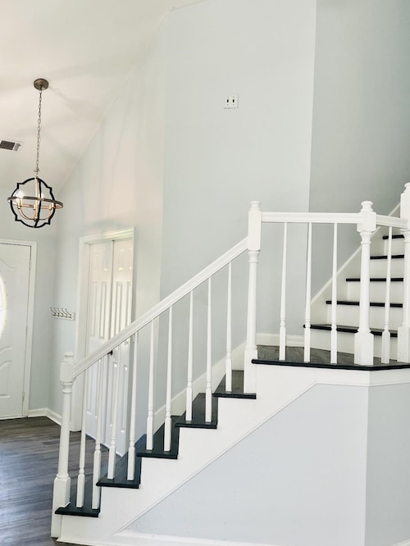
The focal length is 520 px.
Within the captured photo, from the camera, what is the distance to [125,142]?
4559 mm

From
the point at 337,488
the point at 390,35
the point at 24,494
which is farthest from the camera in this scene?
the point at 390,35

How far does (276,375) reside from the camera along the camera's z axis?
9.05 feet

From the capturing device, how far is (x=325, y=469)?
2709 millimetres

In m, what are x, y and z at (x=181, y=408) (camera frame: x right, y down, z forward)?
(-0.17, 0.98, 3.73)

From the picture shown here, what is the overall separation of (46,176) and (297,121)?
3134mm

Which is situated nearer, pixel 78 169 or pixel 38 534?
pixel 38 534

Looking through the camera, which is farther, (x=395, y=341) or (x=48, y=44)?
(x=48, y=44)

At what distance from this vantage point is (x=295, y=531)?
274 centimetres

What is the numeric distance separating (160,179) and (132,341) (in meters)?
1.36

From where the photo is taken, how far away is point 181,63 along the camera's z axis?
396 cm

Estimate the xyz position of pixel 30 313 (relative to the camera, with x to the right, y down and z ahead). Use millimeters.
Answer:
(-2004, 468, 5932)

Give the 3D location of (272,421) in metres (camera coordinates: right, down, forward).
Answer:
(0.36, 0.80, 2.76)

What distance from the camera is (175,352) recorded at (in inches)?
148

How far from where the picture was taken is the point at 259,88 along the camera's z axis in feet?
12.5

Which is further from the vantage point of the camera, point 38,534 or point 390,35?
point 390,35

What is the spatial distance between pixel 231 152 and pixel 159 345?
5.00 feet

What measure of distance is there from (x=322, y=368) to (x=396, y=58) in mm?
2948

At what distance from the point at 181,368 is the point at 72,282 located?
2274 mm

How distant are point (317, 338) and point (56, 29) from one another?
2962 mm

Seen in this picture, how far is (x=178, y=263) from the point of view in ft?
12.6

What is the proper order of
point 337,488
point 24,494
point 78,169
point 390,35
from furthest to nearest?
point 78,169
point 390,35
point 24,494
point 337,488

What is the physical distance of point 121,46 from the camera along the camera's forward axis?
4.22 m
